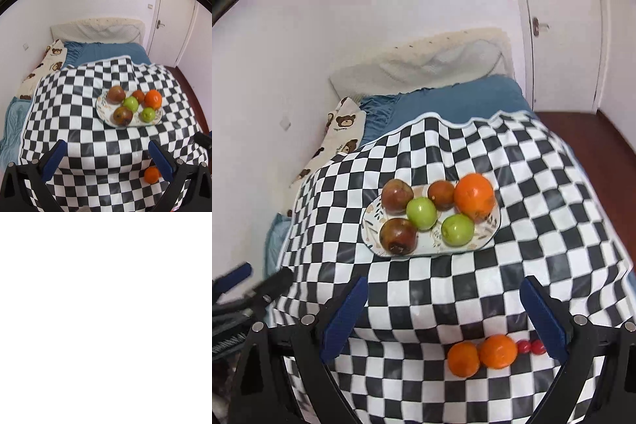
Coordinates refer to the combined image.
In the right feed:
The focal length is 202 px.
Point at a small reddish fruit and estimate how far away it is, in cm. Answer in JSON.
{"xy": [441, 195], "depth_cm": 40.1}
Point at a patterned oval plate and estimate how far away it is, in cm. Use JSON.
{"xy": [370, 228], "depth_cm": 42.4}
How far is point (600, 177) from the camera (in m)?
1.261
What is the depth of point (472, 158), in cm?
46.1
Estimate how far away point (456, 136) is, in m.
0.518
